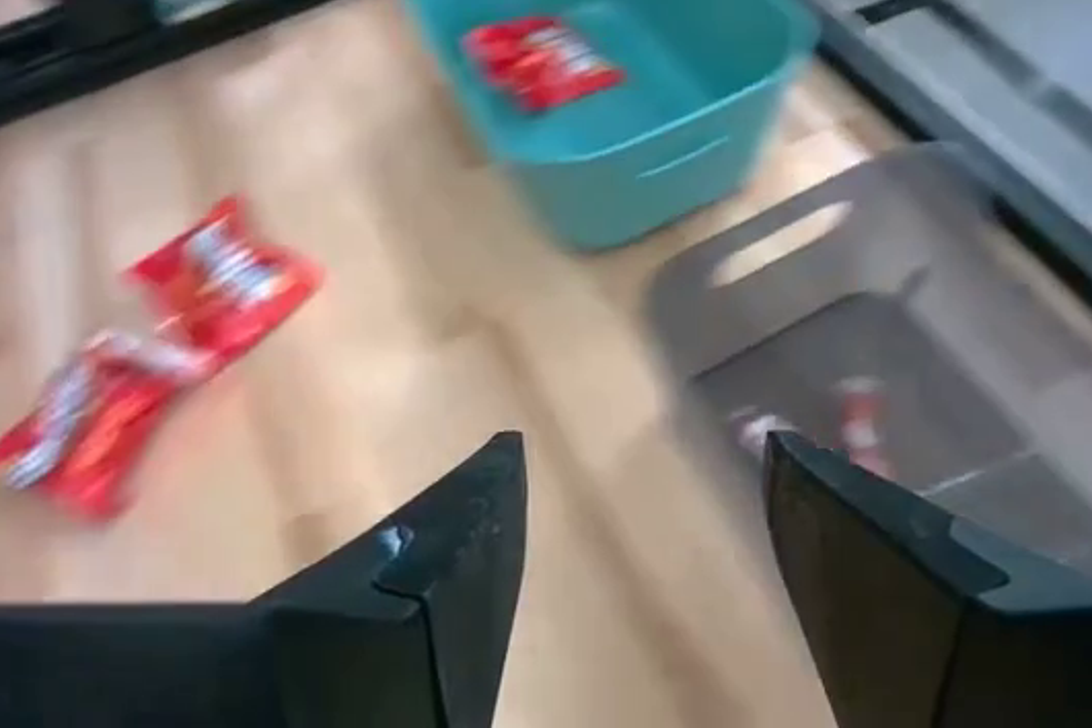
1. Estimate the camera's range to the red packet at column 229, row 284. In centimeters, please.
32.7 centimeters.
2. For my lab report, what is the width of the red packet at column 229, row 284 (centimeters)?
6.4 centimeters.
